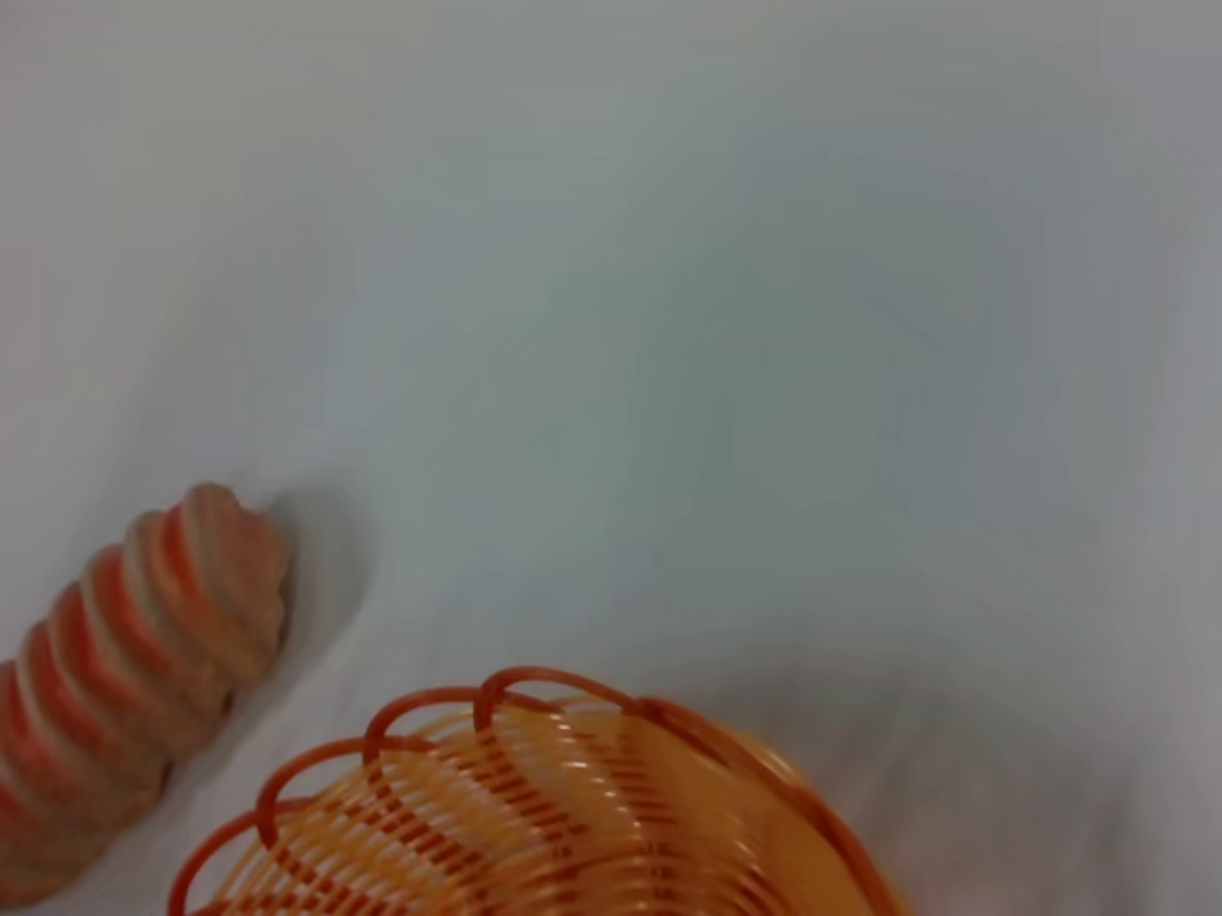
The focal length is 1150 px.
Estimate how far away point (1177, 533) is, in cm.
22.9
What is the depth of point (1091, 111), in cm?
27.0
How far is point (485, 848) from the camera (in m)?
0.26
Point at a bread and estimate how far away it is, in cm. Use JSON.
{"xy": [136, 659], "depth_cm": 32.2}
